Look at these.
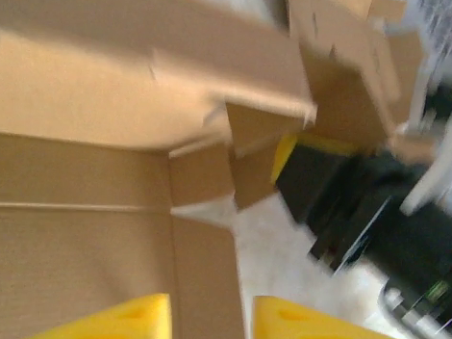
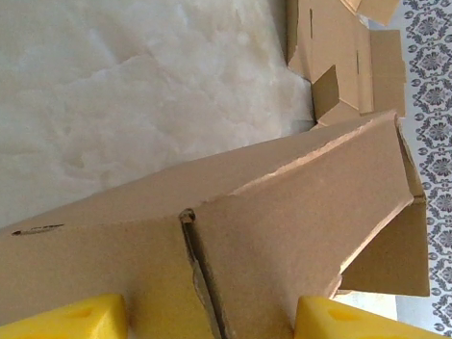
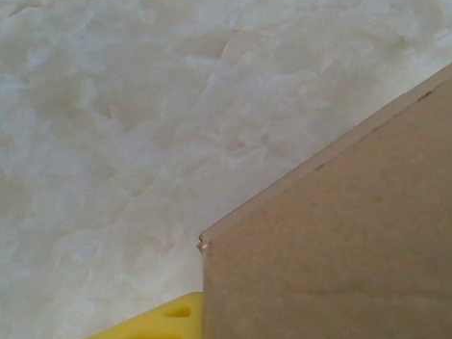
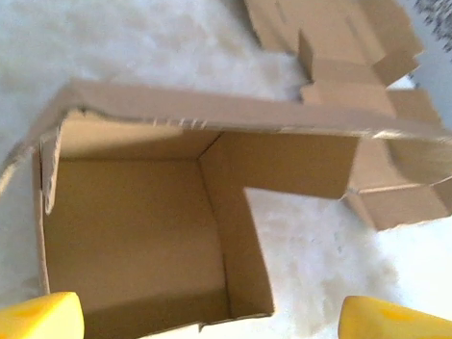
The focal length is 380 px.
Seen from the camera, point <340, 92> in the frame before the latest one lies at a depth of 28.7 cm.
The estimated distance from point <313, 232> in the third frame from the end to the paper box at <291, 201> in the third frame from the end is 1.3 cm.
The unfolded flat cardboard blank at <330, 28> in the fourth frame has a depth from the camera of 58.2 cm.
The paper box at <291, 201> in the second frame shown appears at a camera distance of 10.4 cm.
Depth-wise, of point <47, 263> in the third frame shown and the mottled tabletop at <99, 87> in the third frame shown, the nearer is point <47, 263> in the third frame shown.
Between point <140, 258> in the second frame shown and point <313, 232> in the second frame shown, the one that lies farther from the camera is point <313, 232> in the second frame shown.
